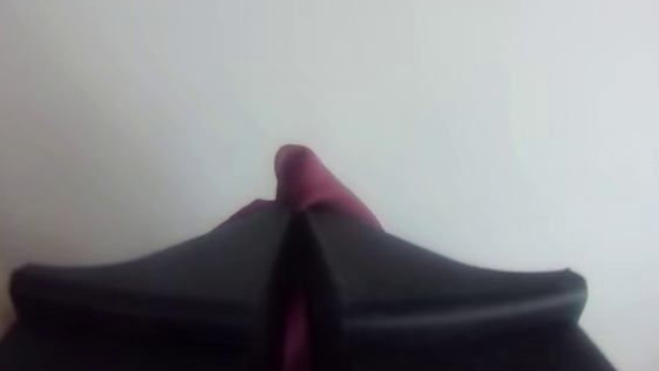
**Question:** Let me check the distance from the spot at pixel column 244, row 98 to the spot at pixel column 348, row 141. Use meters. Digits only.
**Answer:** 0.167

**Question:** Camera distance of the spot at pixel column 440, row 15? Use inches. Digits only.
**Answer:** 19.4

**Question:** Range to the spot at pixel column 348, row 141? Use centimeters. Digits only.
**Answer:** 58.0

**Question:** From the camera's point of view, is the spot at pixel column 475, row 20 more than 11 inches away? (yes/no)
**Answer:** Yes.

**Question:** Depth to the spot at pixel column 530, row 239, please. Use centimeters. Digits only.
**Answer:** 58.5

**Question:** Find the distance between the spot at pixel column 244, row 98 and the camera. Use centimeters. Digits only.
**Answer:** 58.6

